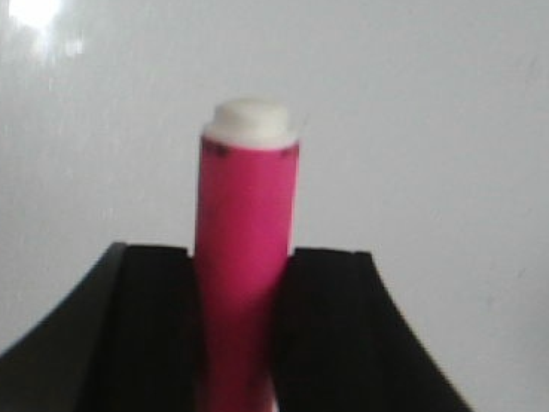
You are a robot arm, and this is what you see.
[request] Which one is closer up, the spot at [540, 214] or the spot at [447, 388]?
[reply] the spot at [447, 388]
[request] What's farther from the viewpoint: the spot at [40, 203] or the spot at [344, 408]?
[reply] the spot at [40, 203]
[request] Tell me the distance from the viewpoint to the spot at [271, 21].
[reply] 29.8cm
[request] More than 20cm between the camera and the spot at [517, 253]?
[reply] yes
